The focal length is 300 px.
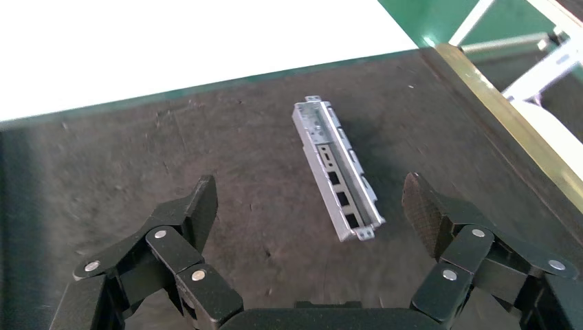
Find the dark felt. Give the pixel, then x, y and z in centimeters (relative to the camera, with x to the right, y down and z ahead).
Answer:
(103,172), at (-14.5, 0.3, 22.8)

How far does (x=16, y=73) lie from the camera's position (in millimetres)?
277

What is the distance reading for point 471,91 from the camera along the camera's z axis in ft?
1.20

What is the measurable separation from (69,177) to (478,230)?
0.26 metres

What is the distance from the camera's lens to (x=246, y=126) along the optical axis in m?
0.28

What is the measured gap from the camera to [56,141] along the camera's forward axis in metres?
0.23

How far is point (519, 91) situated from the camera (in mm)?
478

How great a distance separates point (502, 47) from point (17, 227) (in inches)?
62.41

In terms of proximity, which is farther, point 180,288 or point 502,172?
point 502,172

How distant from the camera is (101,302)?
0.08m

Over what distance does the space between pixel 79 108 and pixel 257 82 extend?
0.16 metres

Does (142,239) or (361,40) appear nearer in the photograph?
(142,239)

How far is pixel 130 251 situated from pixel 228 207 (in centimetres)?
13.4

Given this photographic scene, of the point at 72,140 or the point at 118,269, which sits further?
the point at 72,140

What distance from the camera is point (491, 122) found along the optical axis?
34.4 cm

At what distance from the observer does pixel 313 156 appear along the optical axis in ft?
0.85

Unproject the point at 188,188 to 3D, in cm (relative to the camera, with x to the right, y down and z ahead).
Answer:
(-8.2, 1.5, 23.6)

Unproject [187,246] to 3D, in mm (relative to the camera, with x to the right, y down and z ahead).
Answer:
(-35, 26, 99)
